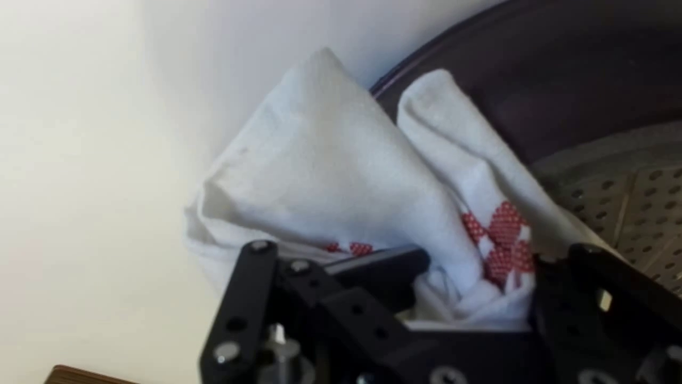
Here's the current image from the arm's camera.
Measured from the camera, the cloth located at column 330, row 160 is 13.5 cm away.
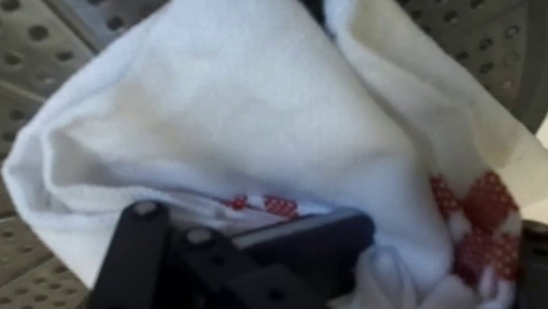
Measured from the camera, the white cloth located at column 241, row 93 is 13.1 cm away.
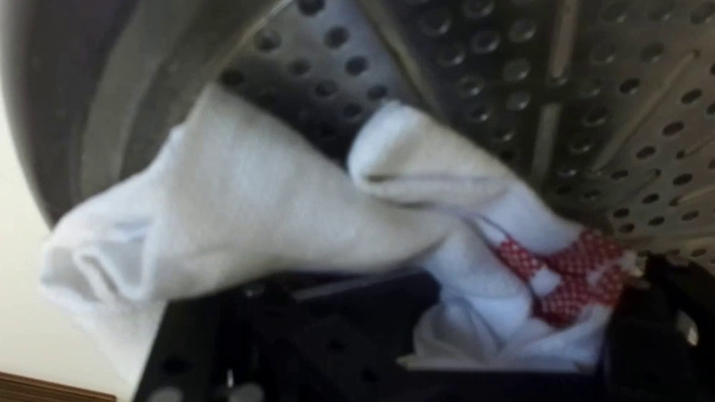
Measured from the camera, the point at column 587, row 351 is 10.8 cm away.
